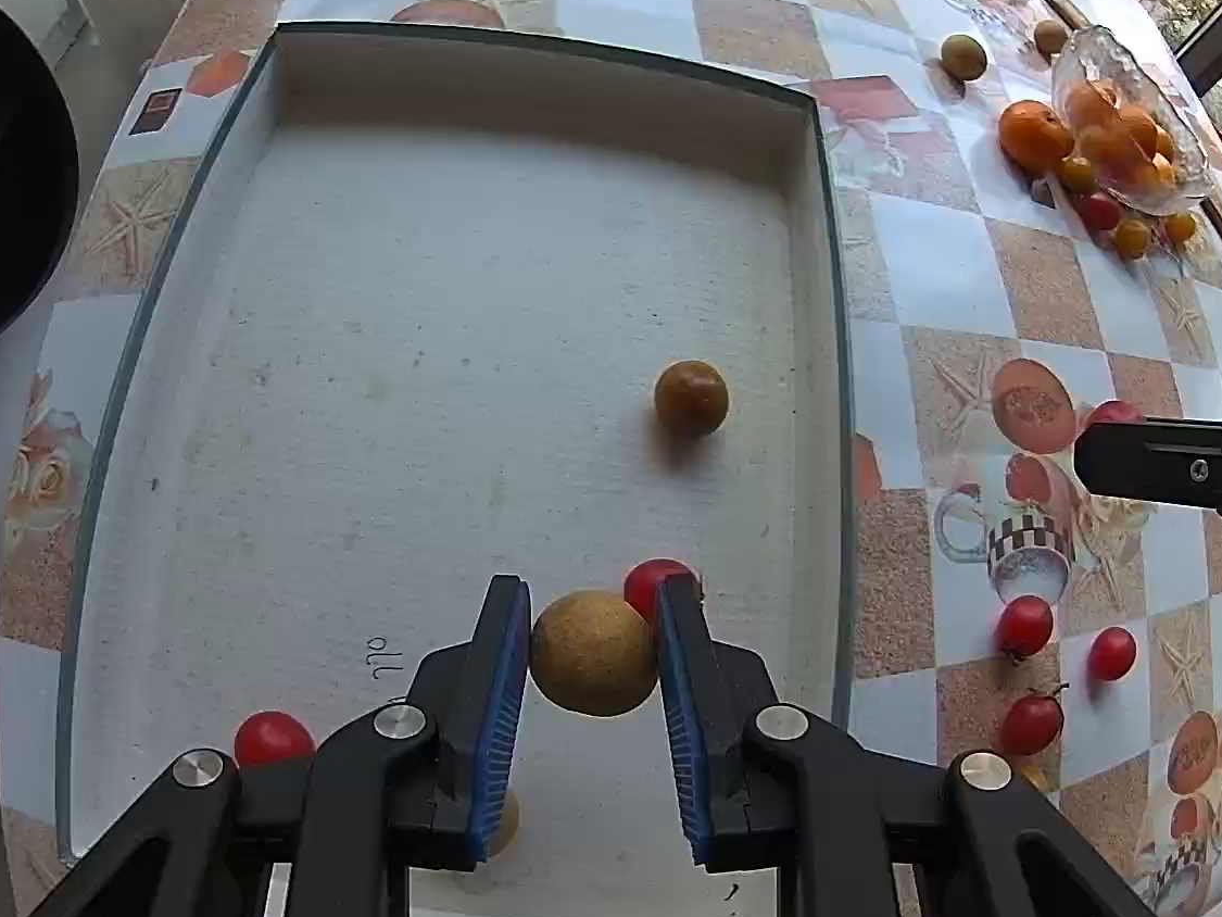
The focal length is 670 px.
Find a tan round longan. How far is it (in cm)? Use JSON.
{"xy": [592, 652], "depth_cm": 11.4}
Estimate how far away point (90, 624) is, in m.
0.143
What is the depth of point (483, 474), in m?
0.194
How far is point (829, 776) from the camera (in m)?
0.063
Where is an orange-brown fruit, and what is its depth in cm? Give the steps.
Position in the image: (692, 399)
Edge pixels: (691, 360), (691, 444)
Apparent span = 444 - 360 = 84 px
Actual span ≈ 2.5 cm
Depth = focal length · actual span / apparent span = 670 · 2.5 / 84 = 19.9 cm
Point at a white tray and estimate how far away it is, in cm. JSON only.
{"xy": [327, 354], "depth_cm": 19.9}
